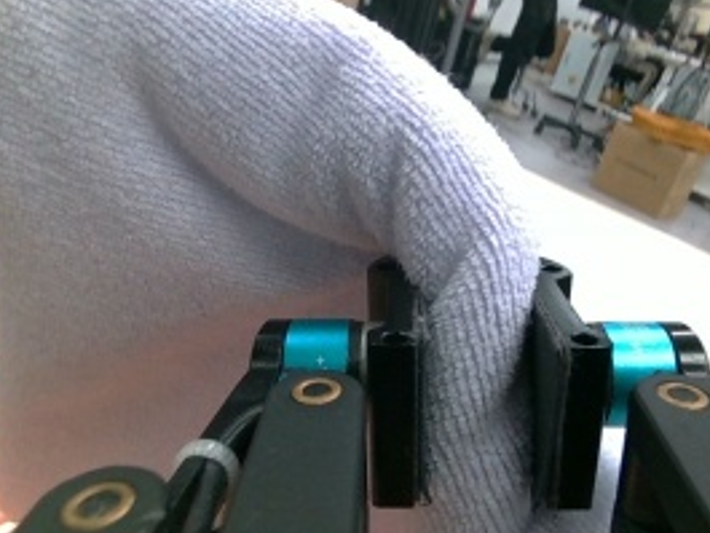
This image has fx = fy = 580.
**Question:** How far from the camera would you say pixel 518,231 is?
**Answer:** Approximately 8.7 cm.

**Question:** From this vantage point, how far off is pixel 320,14?
**Answer:** Pixel 320,14 sits about 9.2 cm away.

**Question:** In this picture, how far from the camera is pixel 20,191?
**Answer:** Depth: 11.0 cm.

**Question:** At what distance from the camera does the white towel at 202,220 appear?
**Answer:** About 10.8 cm.

